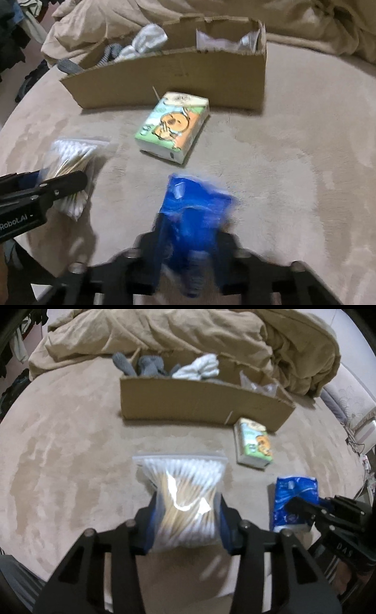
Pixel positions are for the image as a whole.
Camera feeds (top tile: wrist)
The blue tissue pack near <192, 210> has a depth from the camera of 11.3 cm.
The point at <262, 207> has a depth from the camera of 13.2 cm.
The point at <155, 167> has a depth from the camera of 16.7 cm.
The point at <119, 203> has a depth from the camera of 15.6 cm.
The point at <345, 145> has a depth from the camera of 14.3 cm.
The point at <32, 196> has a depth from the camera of 9.6 cm.
